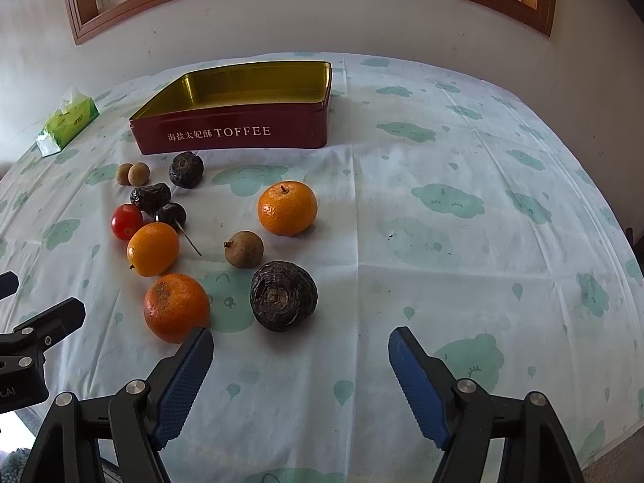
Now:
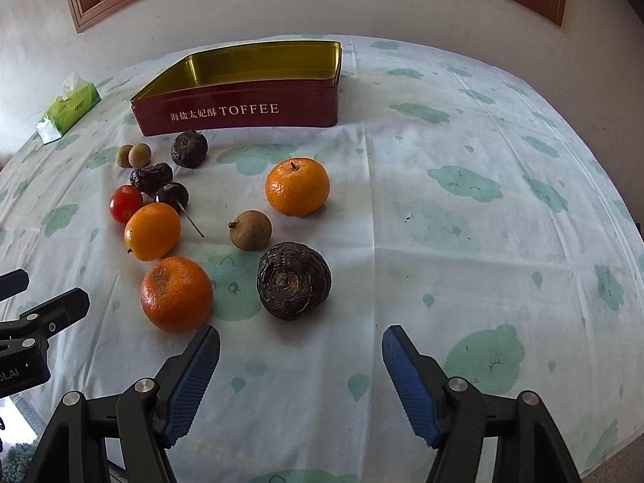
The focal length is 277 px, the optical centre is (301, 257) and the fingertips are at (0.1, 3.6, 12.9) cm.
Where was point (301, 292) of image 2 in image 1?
[290, 306]
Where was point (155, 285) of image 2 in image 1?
[157, 299]
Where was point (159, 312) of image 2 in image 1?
[161, 325]
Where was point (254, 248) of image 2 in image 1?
[247, 266]
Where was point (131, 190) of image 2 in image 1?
[131, 209]
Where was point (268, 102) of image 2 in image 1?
[260, 124]
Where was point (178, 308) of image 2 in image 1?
[178, 320]
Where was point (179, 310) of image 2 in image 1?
[179, 323]
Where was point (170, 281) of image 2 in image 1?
[171, 296]
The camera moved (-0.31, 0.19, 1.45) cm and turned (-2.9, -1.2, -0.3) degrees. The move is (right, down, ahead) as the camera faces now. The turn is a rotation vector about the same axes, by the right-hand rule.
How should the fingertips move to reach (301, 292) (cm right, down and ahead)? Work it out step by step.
Match in image 1: (290, 306)
Lens distortion: small
With the camera's turn undone = (290, 306) rotated by (2.9, 1.2, 0.3) degrees = (296, 292)
Disparity in x = 296 - 301 = -5 px, too small to triangulate
Depth by eye ≈ 13.4 cm
Right of the camera = (x - centre x) * depth / focal length = (301 - 301) * 13.4 / 277 = 0.0 cm
Down from the camera = (y - centre y) * depth / focal length = (292 - 257) * 13.4 / 277 = 1.7 cm
From the fingertips = (right, down, depth) - fingertips = (0.0, 1.7, 13.4) - (0.1, 3.6, 12.9) = (-0.1, -1.9, 0.5) cm
Would the fingertips close on that exact spot? maybe
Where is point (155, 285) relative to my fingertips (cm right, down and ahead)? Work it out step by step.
Match in image 1: (157, 299)
Lens distortion: too large to triangulate
Depth by eye ≈ 12.9 cm
Right of the camera ≈ -7.6 cm
Down from the camera ≈ 1.5 cm
From the fingertips = (right, down, depth) - fingertips = (-7.6, 1.5, 12.9) - (0.1, 3.6, 12.9) = (-7.7, -2.1, 0.0) cm
Would the fingertips close on that exact spot? no
